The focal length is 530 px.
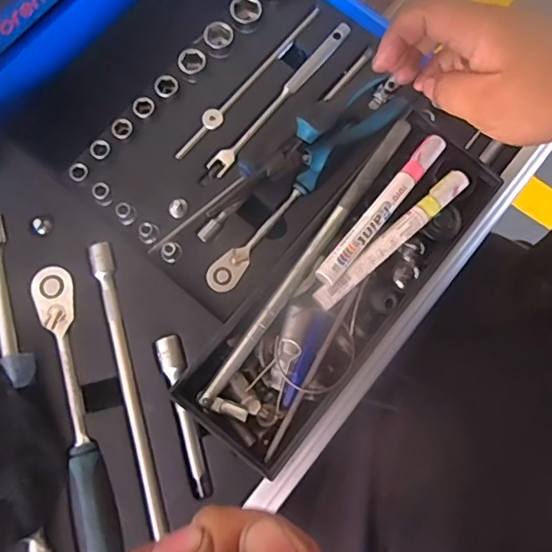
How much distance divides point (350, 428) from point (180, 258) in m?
0.199

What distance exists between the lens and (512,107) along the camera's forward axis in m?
0.308

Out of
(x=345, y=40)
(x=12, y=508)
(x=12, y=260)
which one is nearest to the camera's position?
(x=12, y=508)

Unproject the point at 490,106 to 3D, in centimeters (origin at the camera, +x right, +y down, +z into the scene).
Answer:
(12.6, -9.9, 31.2)

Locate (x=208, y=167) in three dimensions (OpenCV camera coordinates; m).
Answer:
(-0.058, -0.093, 0.458)

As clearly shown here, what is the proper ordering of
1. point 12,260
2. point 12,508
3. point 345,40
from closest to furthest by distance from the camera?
point 12,508
point 12,260
point 345,40

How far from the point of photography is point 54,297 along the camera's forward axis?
425 millimetres

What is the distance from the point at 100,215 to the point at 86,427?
17.1 centimetres

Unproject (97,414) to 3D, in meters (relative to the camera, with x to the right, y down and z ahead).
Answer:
(-0.137, 0.106, 0.409)

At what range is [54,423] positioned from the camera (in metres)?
0.402

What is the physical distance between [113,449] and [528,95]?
369 millimetres

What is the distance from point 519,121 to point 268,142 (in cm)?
20.3

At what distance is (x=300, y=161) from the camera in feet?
1.416

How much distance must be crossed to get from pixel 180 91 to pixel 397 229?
23.2 centimetres

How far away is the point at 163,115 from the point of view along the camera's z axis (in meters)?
0.466

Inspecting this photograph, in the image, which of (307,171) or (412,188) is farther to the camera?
(307,171)

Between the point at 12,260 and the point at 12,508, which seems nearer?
the point at 12,508

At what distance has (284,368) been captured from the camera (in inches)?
14.93

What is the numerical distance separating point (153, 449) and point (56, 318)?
129 mm

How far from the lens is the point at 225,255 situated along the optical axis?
44.0 cm

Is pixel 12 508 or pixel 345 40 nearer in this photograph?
pixel 12 508

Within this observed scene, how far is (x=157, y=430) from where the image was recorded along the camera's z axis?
0.408 metres

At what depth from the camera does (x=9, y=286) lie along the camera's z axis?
426mm
